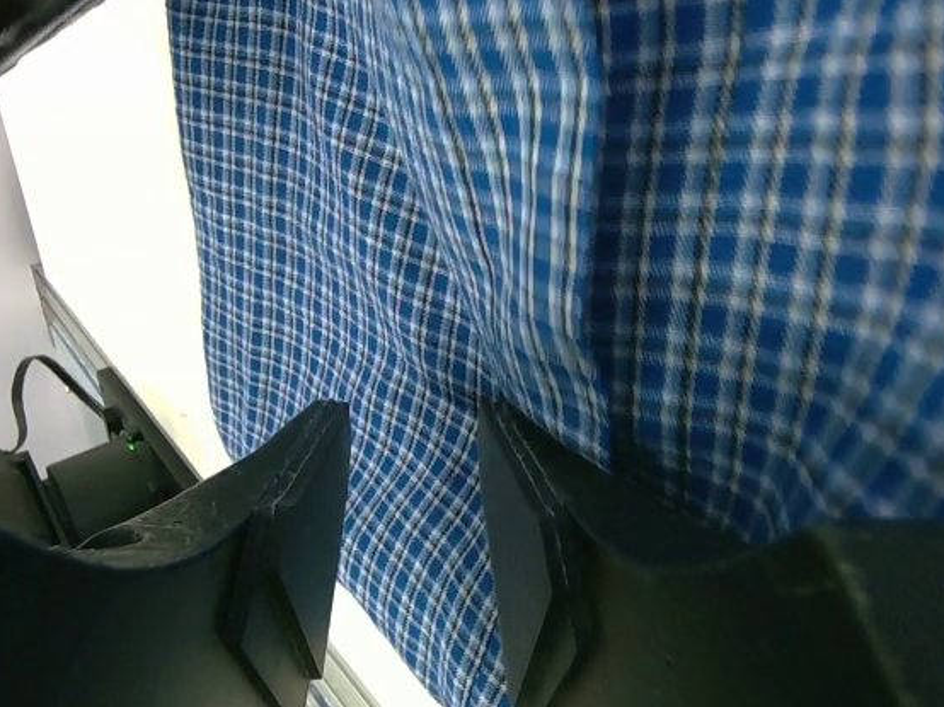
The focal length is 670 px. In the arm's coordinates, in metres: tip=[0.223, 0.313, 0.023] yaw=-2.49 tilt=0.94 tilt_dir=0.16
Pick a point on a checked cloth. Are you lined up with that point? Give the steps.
Checked cloth: pixel (437, 172)
Spot straight below the gripper: (423, 397)
Offset right in the picture ≈ 0.007 m
Offset up in the picture ≈ 0.054 m
Picture right, in the arm's axes = (cos(yaw), sin(yaw)) = (cos(-2.49), sin(-2.49)) = (-0.795, -0.606)
Picture up, in the arm's axes = (-sin(yaw), cos(yaw)) = (0.606, -0.795)
Move = offset right * picture right + offset up * picture up = 0.007 * (-0.795, -0.606) + 0.054 * (0.606, -0.795) = (0.027, -0.047) m
Target = tip + move = (0.223, 0.313) + (0.027, -0.047) = (0.250, 0.266) m
Distance to move = sqrt(0.027^2 + (-0.047)^2) = 0.054 m
Lined up (within 0.02 m)? 0.054 >= 0.02, so no
